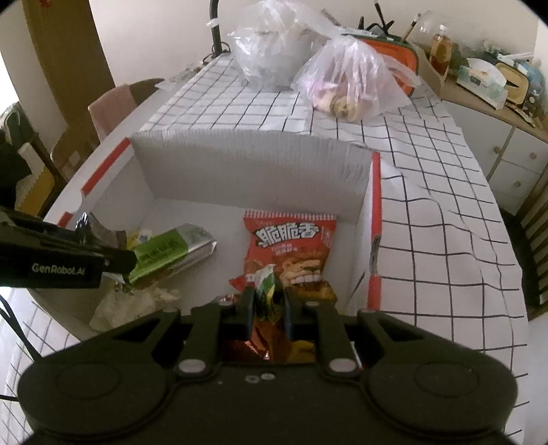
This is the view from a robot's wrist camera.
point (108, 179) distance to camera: 0.240 metres.
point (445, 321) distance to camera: 0.208 metres.
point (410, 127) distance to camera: 0.410 metres.
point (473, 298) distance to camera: 0.213 metres.
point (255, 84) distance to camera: 0.527 metres.
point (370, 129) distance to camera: 0.404 metres.
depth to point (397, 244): 0.268 metres.
